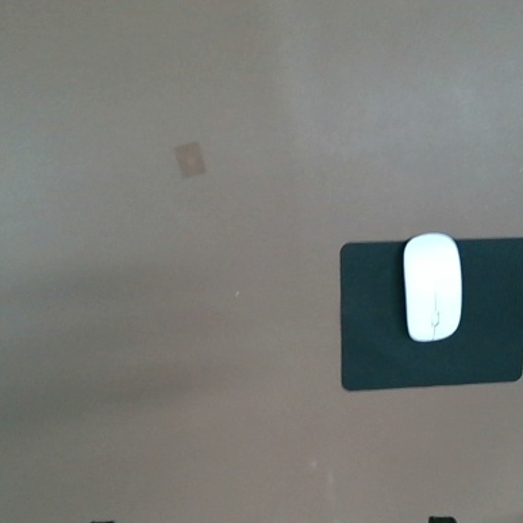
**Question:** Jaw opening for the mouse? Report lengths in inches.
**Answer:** 2.3 inches.

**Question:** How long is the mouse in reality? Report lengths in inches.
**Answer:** 4.5 inches.

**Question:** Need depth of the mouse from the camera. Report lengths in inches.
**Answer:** 20.9 inches.

